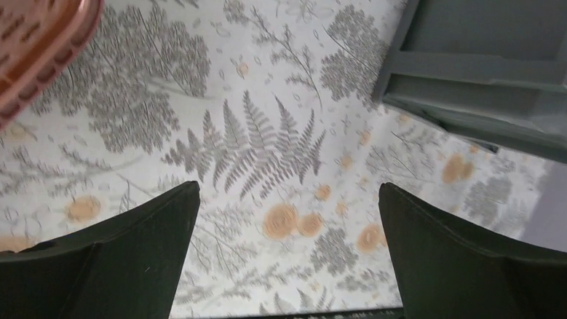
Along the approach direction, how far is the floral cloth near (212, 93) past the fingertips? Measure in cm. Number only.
11.4

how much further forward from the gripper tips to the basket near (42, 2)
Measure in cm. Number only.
9.7

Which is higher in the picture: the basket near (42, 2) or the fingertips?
the basket near (42, 2)

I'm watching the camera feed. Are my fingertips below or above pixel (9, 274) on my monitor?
above

